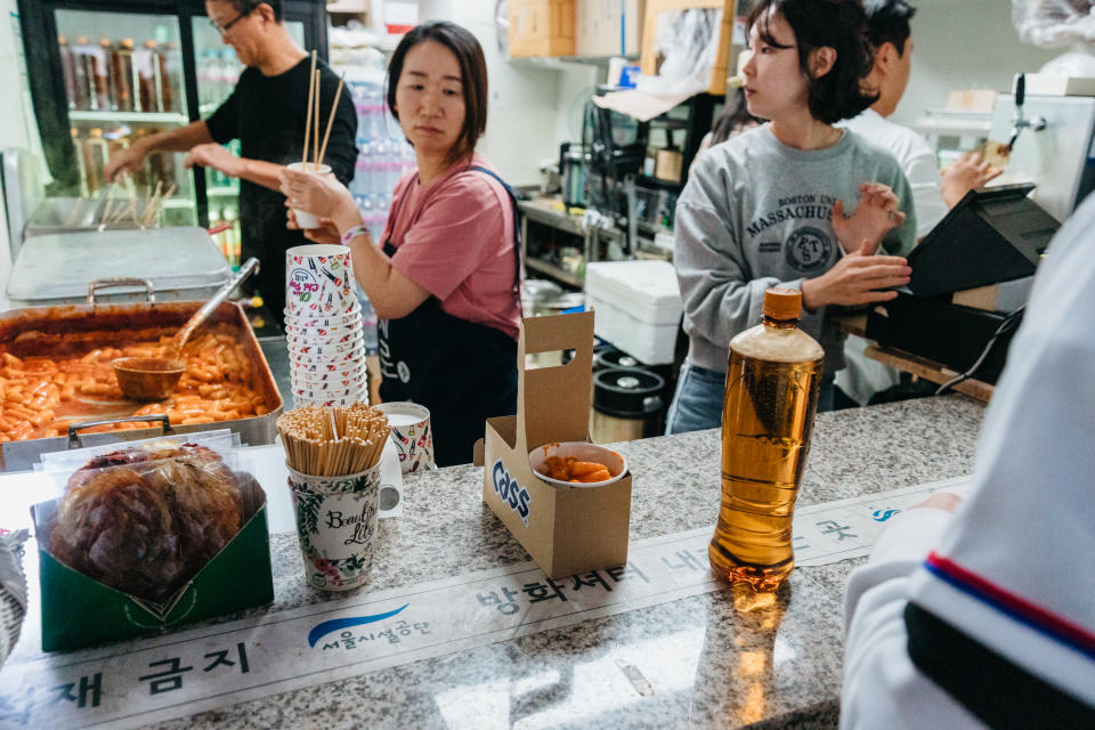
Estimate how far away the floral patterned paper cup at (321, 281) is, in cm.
125.8
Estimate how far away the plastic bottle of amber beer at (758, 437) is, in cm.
93.6
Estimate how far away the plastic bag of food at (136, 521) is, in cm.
79.1
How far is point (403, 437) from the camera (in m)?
1.229
